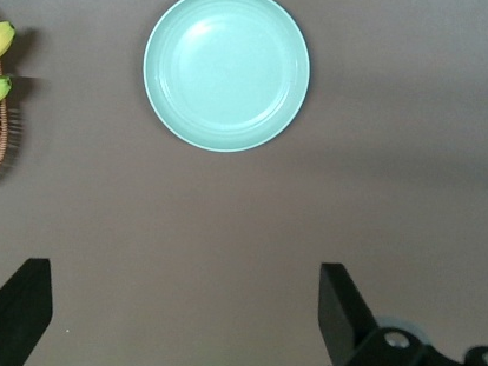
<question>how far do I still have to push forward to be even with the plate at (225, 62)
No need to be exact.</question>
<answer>42 centimetres</answer>
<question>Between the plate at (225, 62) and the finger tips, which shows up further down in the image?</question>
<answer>the finger tips</answer>
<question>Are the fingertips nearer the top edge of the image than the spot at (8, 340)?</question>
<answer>yes</answer>
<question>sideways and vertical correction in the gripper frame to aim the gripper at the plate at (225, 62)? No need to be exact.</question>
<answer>2 centimetres to the right, then 9 centimetres up</answer>
